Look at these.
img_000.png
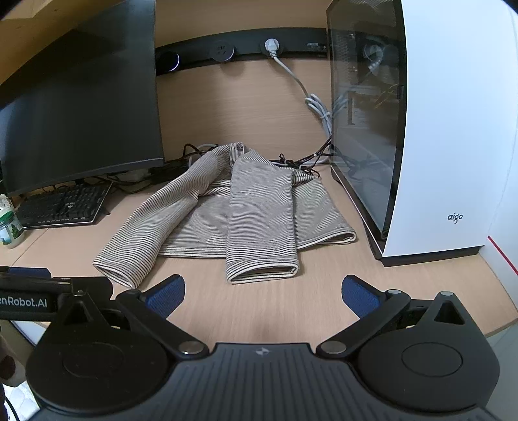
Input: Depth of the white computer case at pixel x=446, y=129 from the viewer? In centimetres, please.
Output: approximately 19.2 cm
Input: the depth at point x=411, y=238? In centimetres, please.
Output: approximately 26.7 cm
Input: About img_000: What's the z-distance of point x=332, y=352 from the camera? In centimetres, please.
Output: approximately 5.5 cm
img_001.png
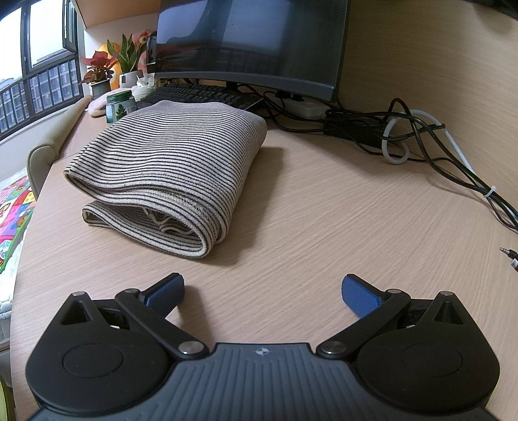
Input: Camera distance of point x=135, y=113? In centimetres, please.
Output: approximately 22.4 cm
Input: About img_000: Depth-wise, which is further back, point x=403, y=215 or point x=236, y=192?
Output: point x=236, y=192
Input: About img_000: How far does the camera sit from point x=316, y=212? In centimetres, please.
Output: approximately 40.8 cm
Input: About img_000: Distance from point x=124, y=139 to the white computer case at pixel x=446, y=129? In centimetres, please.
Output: approximately 56.0 cm
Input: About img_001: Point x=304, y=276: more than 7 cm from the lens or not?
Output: yep
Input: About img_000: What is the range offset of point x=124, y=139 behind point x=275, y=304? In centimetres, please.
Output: approximately 17.9 cm
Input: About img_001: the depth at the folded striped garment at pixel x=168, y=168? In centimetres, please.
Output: approximately 16.4 cm
